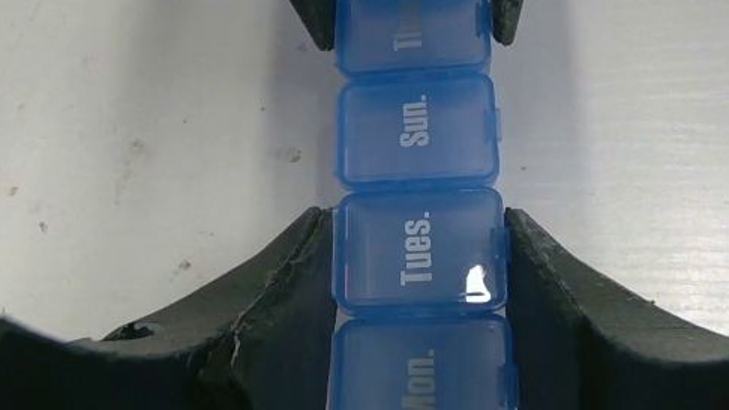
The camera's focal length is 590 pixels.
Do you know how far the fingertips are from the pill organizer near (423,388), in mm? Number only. 41
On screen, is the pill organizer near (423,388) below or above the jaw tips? below
